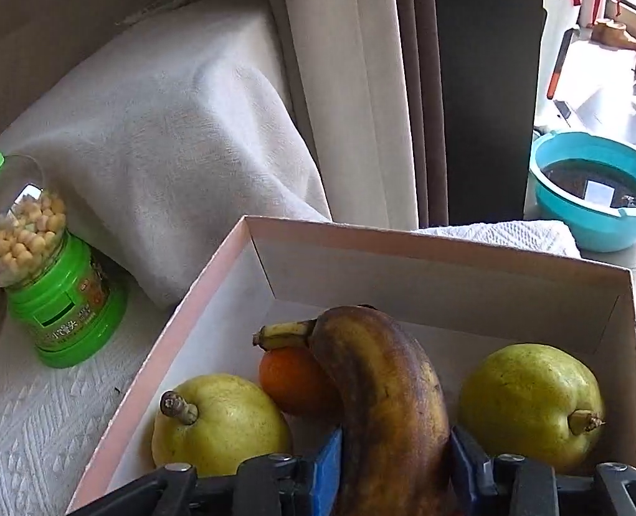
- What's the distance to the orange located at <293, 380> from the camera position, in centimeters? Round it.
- Approximately 20 centimeters.
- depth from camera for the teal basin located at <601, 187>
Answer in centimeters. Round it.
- The teal basin located at <601, 187> sits about 104 centimeters away.
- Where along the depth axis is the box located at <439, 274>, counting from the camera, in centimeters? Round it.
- The camera is 21 centimeters from the box located at <439, 274>.
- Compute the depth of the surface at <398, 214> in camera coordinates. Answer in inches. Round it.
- It's roughly 20 inches from the lens.
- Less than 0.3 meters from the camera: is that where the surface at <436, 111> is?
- No.
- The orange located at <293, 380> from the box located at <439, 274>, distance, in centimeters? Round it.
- I get 8 centimeters.
